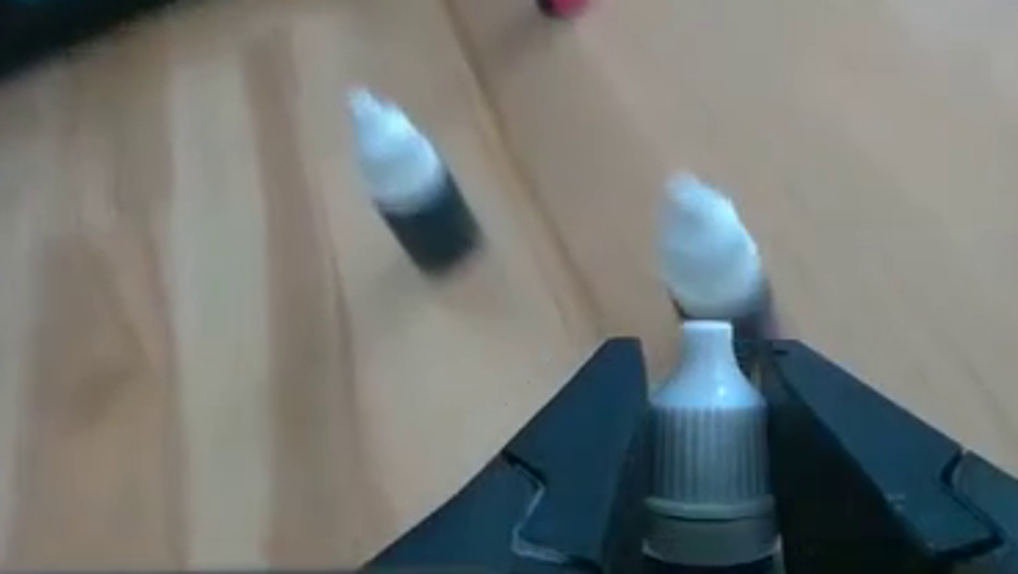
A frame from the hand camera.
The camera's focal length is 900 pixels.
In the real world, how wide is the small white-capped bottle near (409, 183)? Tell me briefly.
Something like 18 mm.
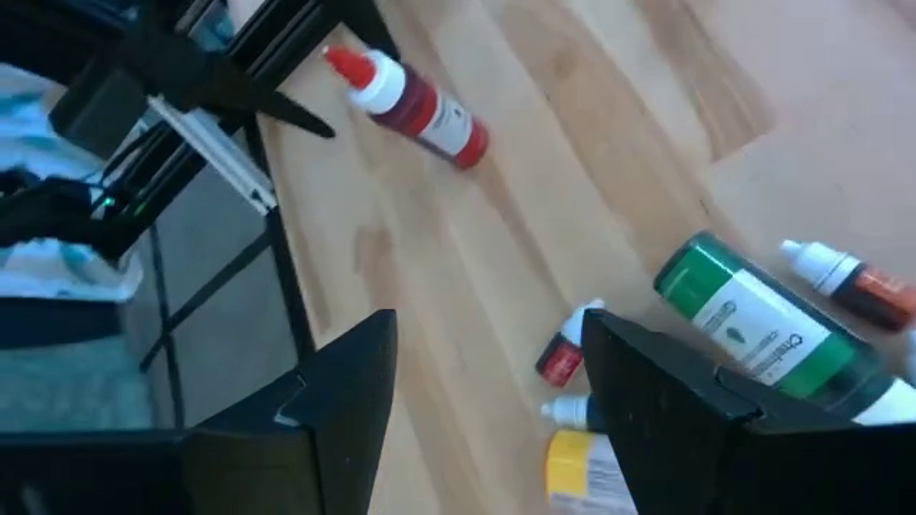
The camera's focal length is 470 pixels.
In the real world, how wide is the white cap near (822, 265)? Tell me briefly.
Something like 15 mm.
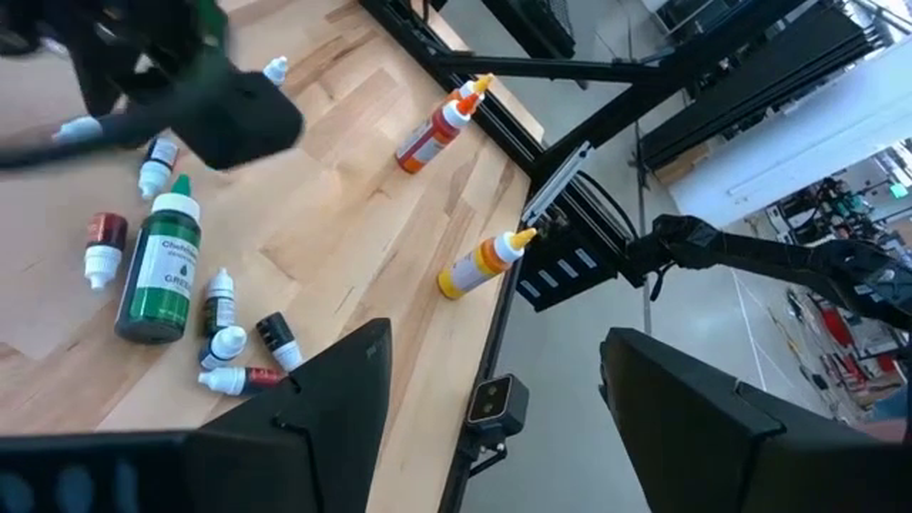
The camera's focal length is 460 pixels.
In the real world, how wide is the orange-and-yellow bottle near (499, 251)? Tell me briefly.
Something like 33 mm.
